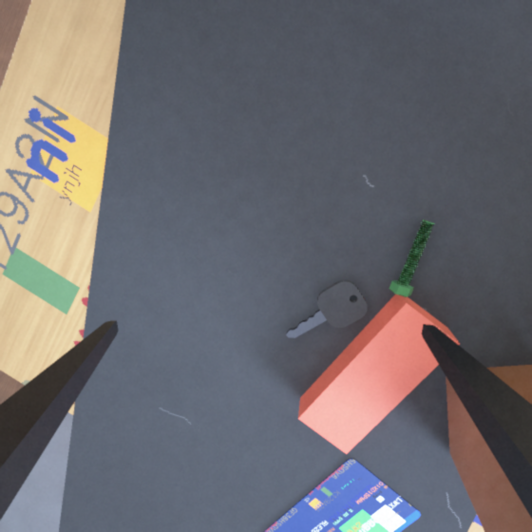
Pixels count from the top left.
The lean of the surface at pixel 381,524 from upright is 90°.
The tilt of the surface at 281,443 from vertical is 90°.
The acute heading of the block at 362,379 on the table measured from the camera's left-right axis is 54°.
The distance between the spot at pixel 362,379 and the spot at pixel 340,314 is 3 centimetres.
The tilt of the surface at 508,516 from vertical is 0°.
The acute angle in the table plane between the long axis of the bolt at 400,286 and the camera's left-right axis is 74°.
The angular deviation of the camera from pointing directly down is 17°.
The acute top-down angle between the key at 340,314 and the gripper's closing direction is 35°.
